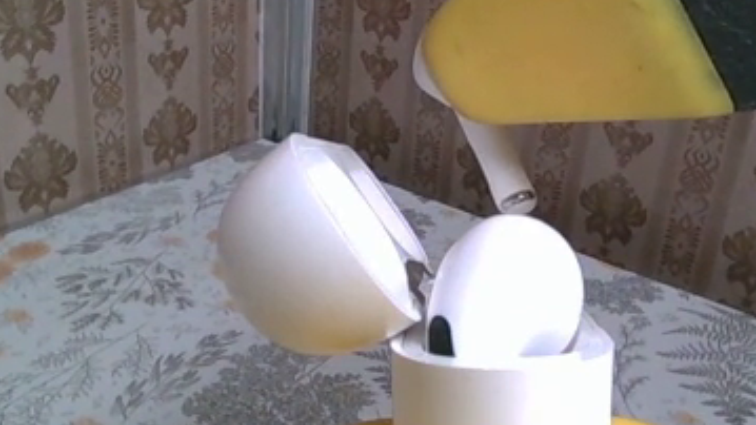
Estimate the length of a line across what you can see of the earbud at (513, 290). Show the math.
Actual size ≈ 1.5 cm
Edges: (432, 290), (582, 290)
Apparent size = 582 − 432 = 150 px
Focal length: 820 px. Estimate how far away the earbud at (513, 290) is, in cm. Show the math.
Distance from the camera = focal length × actual size ÷ apparent size = 820 × 1.5 ÷ 150 = 8.2 cm
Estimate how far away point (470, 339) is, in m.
0.076
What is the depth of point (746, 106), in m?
0.092
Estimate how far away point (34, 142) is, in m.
0.698
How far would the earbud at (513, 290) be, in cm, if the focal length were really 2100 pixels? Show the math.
Distance from the camera = focal length × actual size ÷ apparent size = 2100 × 1.5 ÷ 150 = 21.0 cm
